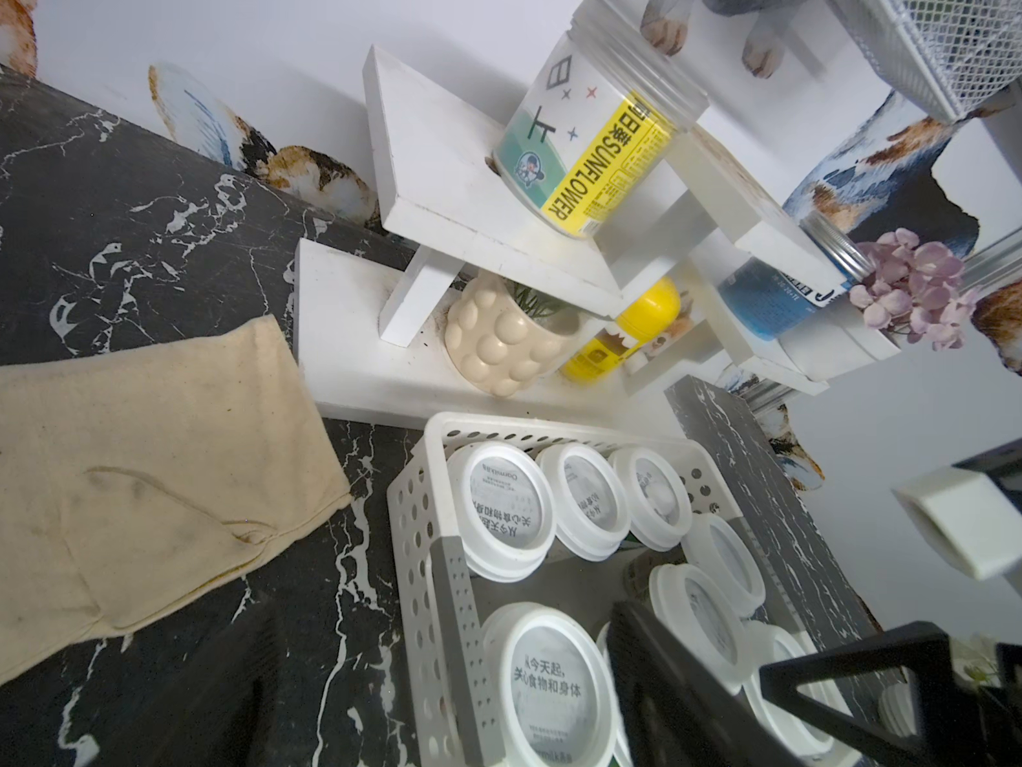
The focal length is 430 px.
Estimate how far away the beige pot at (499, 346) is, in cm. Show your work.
Real size ≈ 9.6 cm
Edges: (448, 313), (555, 362)
Size in the image = √((555 - 448)² + (362 - 313)²) = 118 px
Depth = focal length · real size / size in the image = 430 · 9.6 / 118 = 35.0 cm
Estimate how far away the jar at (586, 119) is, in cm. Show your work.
Real size ≈ 7.5 cm
Edges: (538, 75), (645, 173)
Size in the image = √((645 - 538)² + (173 - 75)²) = 145 px
Depth = focal length · real size / size in the image = 430 · 7.5 / 145 = 22.2 cm
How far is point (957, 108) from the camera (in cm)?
29.2
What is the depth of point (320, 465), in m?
0.257
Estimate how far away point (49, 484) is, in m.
0.187
